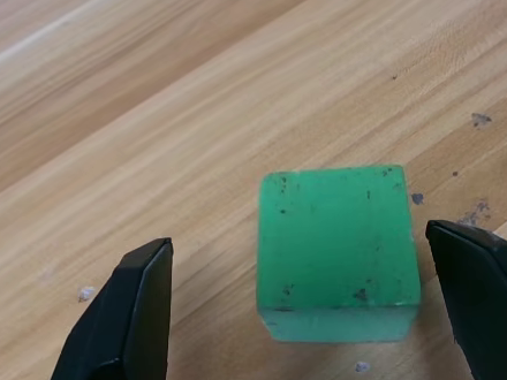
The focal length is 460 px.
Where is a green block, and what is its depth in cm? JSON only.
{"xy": [339, 275], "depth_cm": 11.1}
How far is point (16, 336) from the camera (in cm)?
16.2
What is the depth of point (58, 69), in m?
0.23
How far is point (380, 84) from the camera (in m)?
0.19
